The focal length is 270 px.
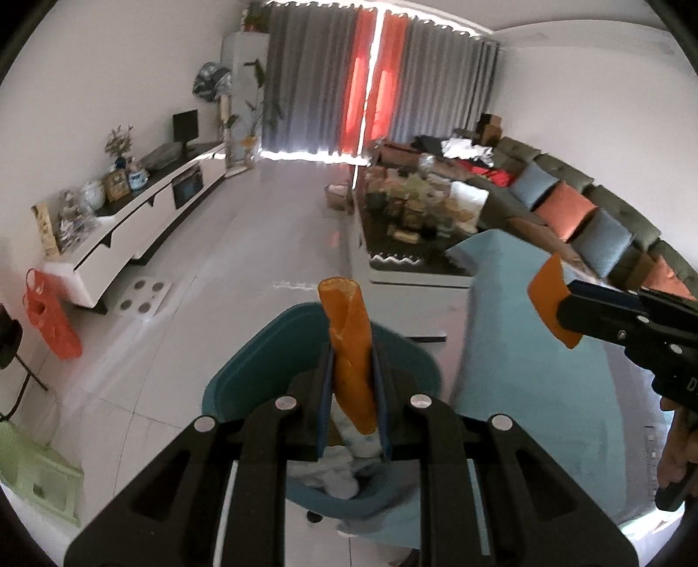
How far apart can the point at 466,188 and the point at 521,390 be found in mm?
1103

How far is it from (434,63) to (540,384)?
410.2 centimetres

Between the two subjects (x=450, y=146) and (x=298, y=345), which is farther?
(x=450, y=146)

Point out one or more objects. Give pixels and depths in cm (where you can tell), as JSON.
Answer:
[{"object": "teal bin", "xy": [262, 375]}, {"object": "rolled peel", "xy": [349, 348], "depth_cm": 11.4}]

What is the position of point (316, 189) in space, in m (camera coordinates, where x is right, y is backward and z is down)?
(-0.342, -2.529, -0.935)

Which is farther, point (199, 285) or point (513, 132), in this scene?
point (513, 132)

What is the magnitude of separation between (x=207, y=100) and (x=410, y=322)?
308.7 centimetres

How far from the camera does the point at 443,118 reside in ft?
10.437

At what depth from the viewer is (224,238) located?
1681 mm

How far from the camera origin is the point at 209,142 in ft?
7.628

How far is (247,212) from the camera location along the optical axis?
6.586ft

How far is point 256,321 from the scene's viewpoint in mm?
1184

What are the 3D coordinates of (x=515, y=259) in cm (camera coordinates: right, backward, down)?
(27.1, -38.3, -4.1)

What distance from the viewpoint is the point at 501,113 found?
9.110ft

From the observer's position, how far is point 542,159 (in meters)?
1.957

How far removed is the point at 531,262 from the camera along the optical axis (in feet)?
1.257

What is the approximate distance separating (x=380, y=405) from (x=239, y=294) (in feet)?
4.443

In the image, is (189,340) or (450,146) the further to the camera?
(450,146)
